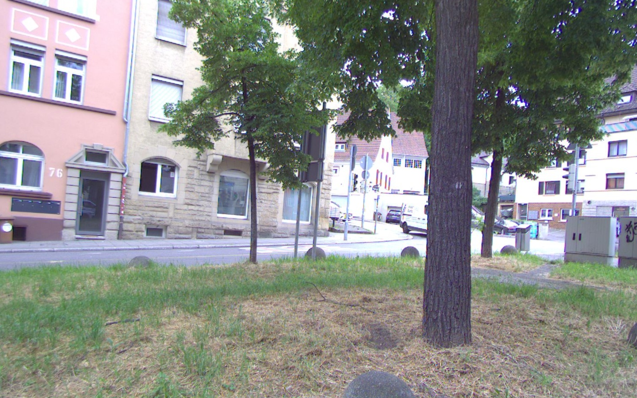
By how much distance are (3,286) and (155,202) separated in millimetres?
11961

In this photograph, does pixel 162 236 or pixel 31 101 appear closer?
pixel 31 101

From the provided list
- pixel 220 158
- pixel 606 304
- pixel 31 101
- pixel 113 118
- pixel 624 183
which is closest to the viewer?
pixel 606 304

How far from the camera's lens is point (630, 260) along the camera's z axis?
12.1 m

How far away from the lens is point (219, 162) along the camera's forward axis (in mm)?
18530

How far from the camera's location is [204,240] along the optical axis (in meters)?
16.2

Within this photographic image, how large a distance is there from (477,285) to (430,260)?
3.11 metres

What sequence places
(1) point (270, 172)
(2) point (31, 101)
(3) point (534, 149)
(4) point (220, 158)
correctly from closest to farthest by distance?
(1) point (270, 172) < (3) point (534, 149) < (2) point (31, 101) < (4) point (220, 158)

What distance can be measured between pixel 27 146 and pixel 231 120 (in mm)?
14988

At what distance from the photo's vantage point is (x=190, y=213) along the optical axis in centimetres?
1781

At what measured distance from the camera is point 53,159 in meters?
14.9

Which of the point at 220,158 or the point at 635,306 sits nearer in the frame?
the point at 635,306

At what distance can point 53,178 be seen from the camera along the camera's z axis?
1493 centimetres

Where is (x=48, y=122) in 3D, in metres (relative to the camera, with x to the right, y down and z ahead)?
(-9.81, -2.68, 14.79)

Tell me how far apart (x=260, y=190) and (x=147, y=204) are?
5.19m

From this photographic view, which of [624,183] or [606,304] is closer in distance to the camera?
[606,304]

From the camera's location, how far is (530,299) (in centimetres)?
618

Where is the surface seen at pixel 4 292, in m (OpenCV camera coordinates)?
(-4.04, 1.15, 5.12)

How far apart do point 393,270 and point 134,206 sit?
12.6m

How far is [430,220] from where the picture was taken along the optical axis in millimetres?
4133

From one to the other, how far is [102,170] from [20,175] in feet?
15.6

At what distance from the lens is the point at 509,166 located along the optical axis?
36.1ft

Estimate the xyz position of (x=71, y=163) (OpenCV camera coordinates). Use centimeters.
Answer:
(-919, -128, 1513)
